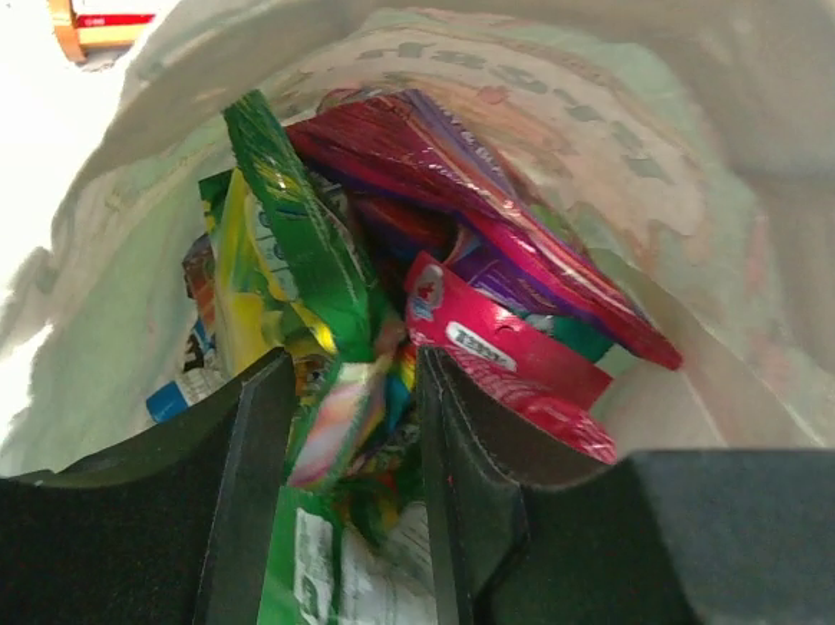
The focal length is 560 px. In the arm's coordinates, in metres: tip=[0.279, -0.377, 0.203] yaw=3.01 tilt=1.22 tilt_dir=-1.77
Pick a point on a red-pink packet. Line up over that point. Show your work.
Red-pink packet: at (520, 353)
Spot straight below the gripper: (353, 358)
Error right in the image ≈ 0.049 m
Error up in the image ≈ 0.003 m
Image right, in the arm's axes = (cos(yaw), sin(yaw)) = (cos(3.01), sin(3.01)) = (-0.991, 0.131)
Image up, in the arm's axes = (-sin(yaw), cos(yaw)) = (-0.131, -0.991)
Move = error right × image right + error up × image up = 0.049 × (-0.991, 0.131) + 0.003 × (-0.131, -0.991) = (-0.049, 0.003) m
Goal = tip + move = (0.279, -0.377) + (-0.049, 0.003) = (0.230, -0.374) m
Length of the move = √((-0.049)² + 0.003²) = 0.049 m
Already lined up (within 0.02 m)? 0.049 ≥ 0.02, so no
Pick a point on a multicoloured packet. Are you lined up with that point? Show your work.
Multicoloured packet: at (347, 417)
Spot straight below the gripper: (353, 358)
Error right in the image ≈ -0.001 m
Error up in the image ≈ -0.015 m
Image right, in the arm's axes = (cos(yaw), sin(yaw)) = (cos(3.01), sin(3.01)) = (-0.991, 0.131)
Image up, in the arm's axes = (-sin(yaw), cos(yaw)) = (-0.131, -0.991)
Move = error right × image right + error up × image up = -0.001 × (-0.991, 0.131) + (-0.015) × (-0.131, -0.991) = (0.003, 0.015) m
Goal = tip + move = (0.279, -0.377) + (0.003, 0.015) = (0.282, -0.362) m
Length of the move = √(0.003² + 0.015²) = 0.015 m
Lined up (within 0.02 m)? 0.015 < 0.02, so yes
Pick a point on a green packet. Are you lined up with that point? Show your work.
Green packet: at (297, 245)
Spot straight below the gripper: (353, 358)
Error right in the image ≈ -0.017 m
Error up in the image ≈ 0.026 m
Image right, in the arm's axes = (cos(yaw), sin(yaw)) = (cos(3.01), sin(3.01)) = (-0.991, 0.131)
Image up, in the arm's axes = (-sin(yaw), cos(yaw)) = (-0.131, -0.991)
Move = error right × image right + error up × image up = -0.017 × (-0.991, 0.131) + 0.026 × (-0.131, -0.991) = (0.013, -0.028) m
Goal = tip + move = (0.279, -0.377) + (0.013, -0.028) = (0.292, -0.405) m
Length of the move = √(0.013² + (-0.028)²) = 0.031 m
Lined up (within 0.02 m)? 0.031 ≥ 0.02, so no
